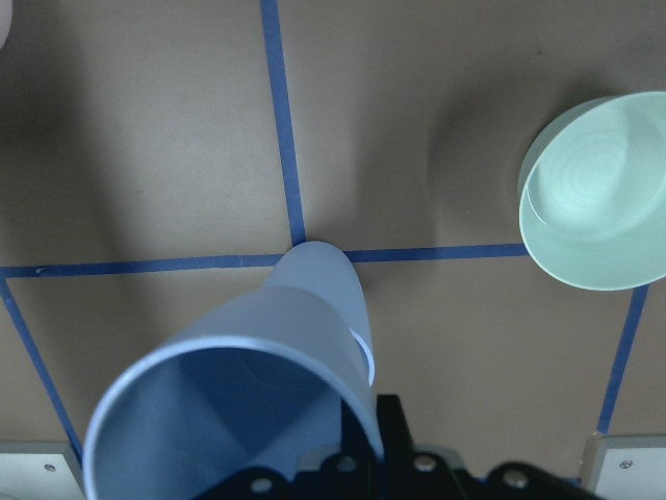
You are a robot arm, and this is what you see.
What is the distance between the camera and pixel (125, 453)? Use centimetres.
It's roughly 14.7cm from the lens.
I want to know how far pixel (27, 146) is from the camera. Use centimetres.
Roughly 31.9cm.
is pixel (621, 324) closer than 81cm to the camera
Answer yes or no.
Yes
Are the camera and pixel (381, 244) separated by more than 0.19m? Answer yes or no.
Yes
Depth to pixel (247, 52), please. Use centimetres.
28.5cm, roughly.
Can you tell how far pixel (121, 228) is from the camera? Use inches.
Roughly 13.5in.
